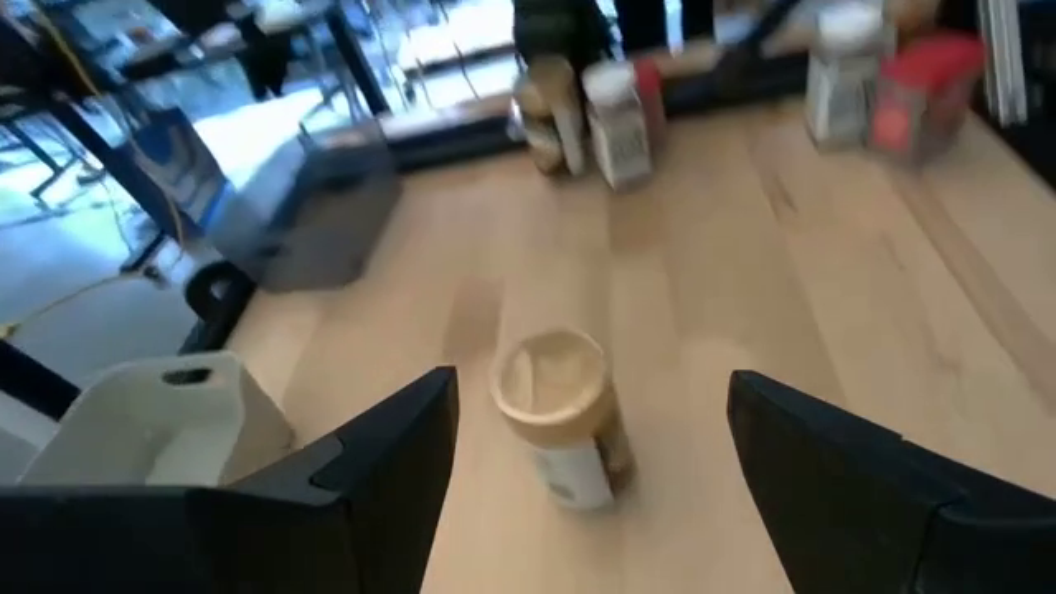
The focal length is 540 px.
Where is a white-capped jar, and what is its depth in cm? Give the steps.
Pixel: (611, 81)
Edges: (607, 61), (628, 185)
Size in the image = √((628 − 607)² + (185 − 61)²) = 126 px
Physical size ≈ 11.3 cm
Distance from the camera = focal length × physical size ÷ size in the image = 540 × 11.3 ÷ 126 = 48.4 cm
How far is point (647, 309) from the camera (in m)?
0.416
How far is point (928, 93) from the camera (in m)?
0.393
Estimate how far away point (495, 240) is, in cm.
52.4
